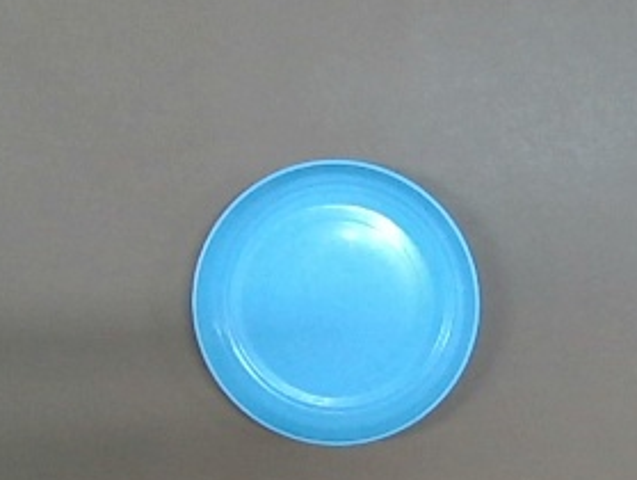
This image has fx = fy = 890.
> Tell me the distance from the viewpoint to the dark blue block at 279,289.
This image doesn't seem to have a dark blue block in it.
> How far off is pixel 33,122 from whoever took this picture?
64.5 centimetres
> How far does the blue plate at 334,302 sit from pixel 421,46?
18.8 centimetres
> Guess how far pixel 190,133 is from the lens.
63.5 centimetres
